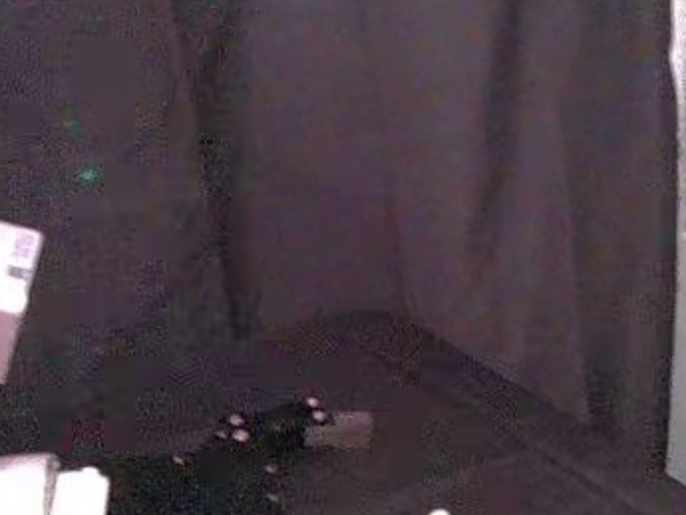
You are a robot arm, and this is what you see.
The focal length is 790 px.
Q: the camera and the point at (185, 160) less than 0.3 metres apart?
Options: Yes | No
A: No
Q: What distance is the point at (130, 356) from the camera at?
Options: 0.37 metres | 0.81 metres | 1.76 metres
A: 0.81 metres
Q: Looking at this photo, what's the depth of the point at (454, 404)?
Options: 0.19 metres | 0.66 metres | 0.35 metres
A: 0.66 metres
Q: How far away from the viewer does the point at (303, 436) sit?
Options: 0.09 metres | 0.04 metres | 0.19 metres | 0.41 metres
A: 0.41 metres
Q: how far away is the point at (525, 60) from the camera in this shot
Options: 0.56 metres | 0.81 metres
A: 0.81 metres
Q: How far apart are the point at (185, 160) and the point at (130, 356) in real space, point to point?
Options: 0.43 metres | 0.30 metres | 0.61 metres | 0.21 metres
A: 0.21 metres
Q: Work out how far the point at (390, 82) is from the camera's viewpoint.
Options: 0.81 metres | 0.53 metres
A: 0.81 metres
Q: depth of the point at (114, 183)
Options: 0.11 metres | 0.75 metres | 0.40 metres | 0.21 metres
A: 0.75 metres
